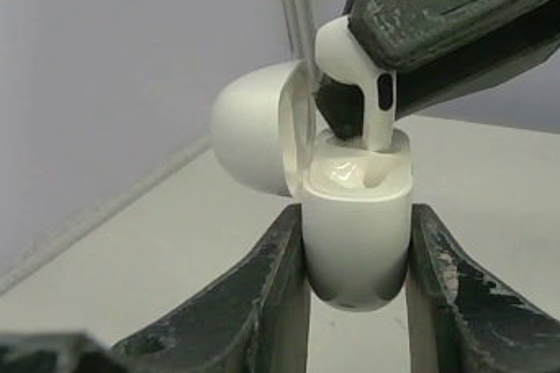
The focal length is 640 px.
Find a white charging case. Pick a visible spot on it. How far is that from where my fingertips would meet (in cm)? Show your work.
Where the fingertips would meet: pixel (358, 217), depth ≈ 14.9 cm
White charging case: pixel (352, 192), depth ≈ 11.1 cm
Ahead = object depth − fingertip depth = 11.1 − 14.9 = -3.8 cm
Right of the fingertips ≈ 0.0 cm
Down from the fingertips ≈ -0.9 cm
Distance = √(ahead² + right² + down²) = √((-3.8)² + 0.0² + (-0.9)²) = 3.9 cm
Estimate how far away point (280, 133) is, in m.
0.111
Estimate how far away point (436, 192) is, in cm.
71.4
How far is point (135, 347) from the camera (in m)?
0.072
